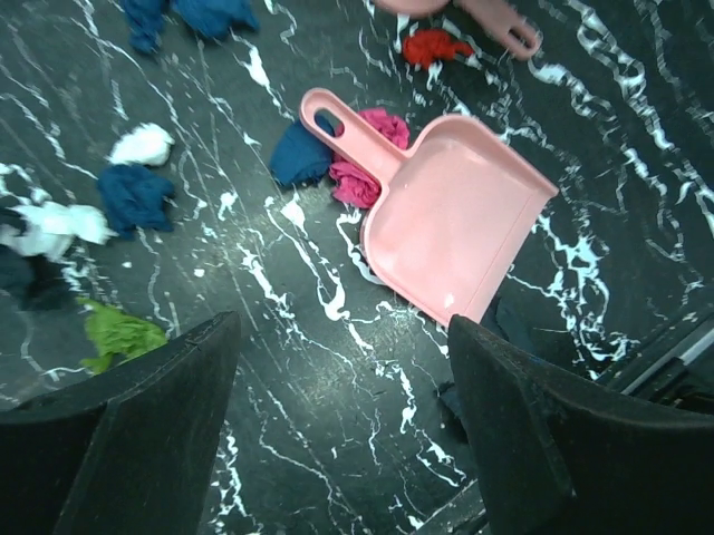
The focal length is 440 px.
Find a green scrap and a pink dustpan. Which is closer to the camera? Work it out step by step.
Green scrap: pixel (117, 333), depth ≈ 29.5 cm
Pink dustpan: pixel (450, 222), depth ≈ 34.2 cm
Depths: 29.5 < 34.2
Answer: green scrap
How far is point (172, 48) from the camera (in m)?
0.311
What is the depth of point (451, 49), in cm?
34.4
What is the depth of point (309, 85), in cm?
32.7
